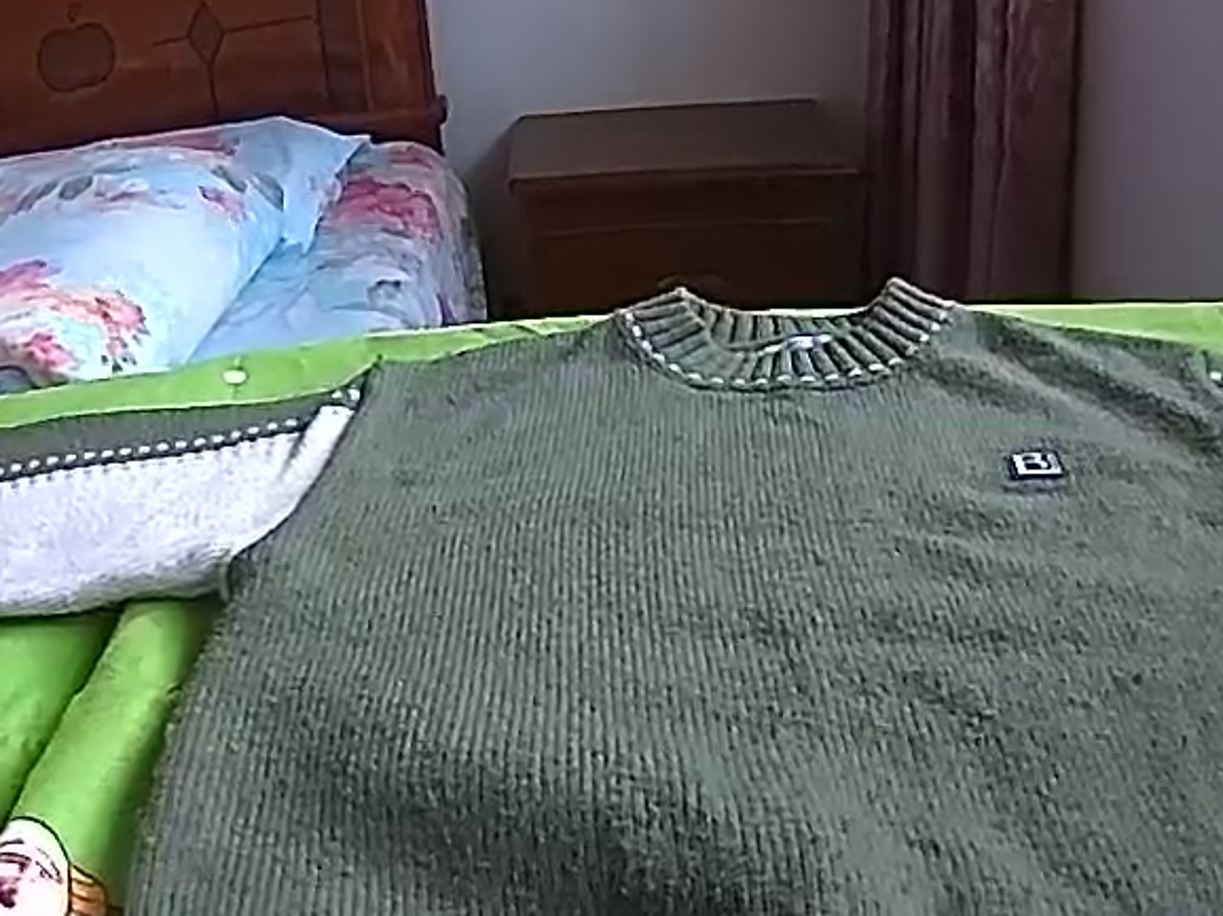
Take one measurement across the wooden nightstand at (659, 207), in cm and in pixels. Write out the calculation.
Actual size ≈ 47.4 cm
Opposite edges: (513, 212), (862, 202)
Apparent size = √((862 - 513)² + (212 - 202)²) = 349 px
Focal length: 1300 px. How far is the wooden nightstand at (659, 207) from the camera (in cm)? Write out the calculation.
Distance = focal length · actual size / apparent size = 1300 · 47.4 / 349 = 176.6 cm
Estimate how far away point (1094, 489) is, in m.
0.485
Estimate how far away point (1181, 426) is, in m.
0.517
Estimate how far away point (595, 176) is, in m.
1.678
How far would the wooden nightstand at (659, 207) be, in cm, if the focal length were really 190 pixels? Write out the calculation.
Distance = focal length · actual size / apparent size = 190 · 47.4 / 349 = 25.8 cm
